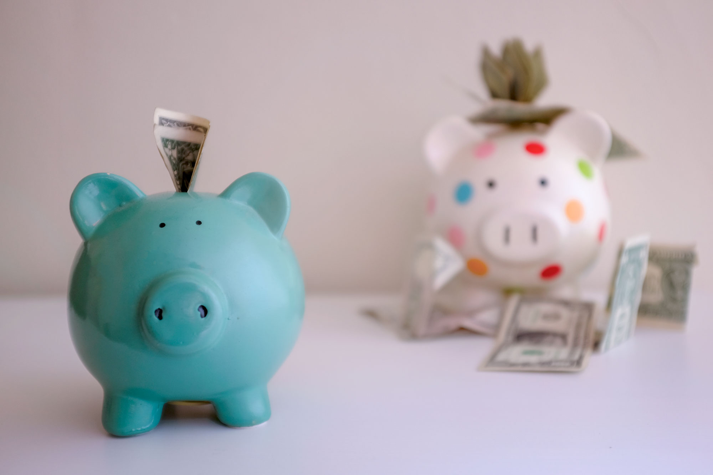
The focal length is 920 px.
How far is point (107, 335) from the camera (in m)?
0.433
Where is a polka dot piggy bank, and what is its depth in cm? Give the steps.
Pixel: (520, 198)
Edge pixels: (432, 191), (607, 205)
Apparent span = sqrt((607 - 432)**2 + (205 - 191)**2) = 176 px
Actual span ~ 12.3 cm
Distance from the camera = focal length * actual span / apparent span = 920 * 12.3 / 176 = 64.3 cm
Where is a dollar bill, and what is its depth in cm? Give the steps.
Pixel: (427, 300)
Edge pixels: (363, 309), (499, 313)
Apparent span = sqrt((499 - 363)**2 + (313 - 309)**2) = 136 px
Actual span ~ 9.5 cm
Distance from the camera = focal length * actual span / apparent span = 920 * 9.5 / 136 = 64.3 cm
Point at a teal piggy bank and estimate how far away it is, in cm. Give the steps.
Pixel: (184, 297)
Edge pixels: (179, 192), (186, 400)
Apparent span = sqrt((186 - 179)**2 + (400 - 192)**2) = 208 px
Actual span ~ 9.9 cm
Distance from the camera = focal length * actual span / apparent span = 920 * 9.9 / 208 = 43.8 cm
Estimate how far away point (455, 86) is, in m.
0.778
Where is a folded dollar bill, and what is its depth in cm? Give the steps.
Pixel: (543, 335)
Edge pixels: (479, 366), (593, 324)
Apparent span = sqrt((593 - 479)**2 + (366 - 324)**2) = 121 px
Actual span ~ 8.0 cm
Distance from the camera = focal length * actual span / apparent span = 920 * 8.0 / 121 = 60.8 cm
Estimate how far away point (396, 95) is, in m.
0.771
